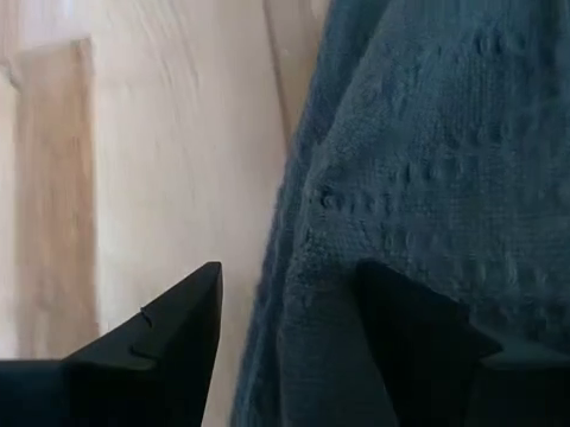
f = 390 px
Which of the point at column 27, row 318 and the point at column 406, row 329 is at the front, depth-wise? the point at column 406, row 329
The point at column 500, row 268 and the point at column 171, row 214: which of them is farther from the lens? the point at column 171, row 214
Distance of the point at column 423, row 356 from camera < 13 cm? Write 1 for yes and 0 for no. 1
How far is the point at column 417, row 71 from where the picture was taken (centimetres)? around 12.0 cm
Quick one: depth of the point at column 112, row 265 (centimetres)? around 12.6 cm
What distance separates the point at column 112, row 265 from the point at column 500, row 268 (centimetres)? around 11.7 cm
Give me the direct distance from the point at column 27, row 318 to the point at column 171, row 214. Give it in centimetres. around 6.1 cm
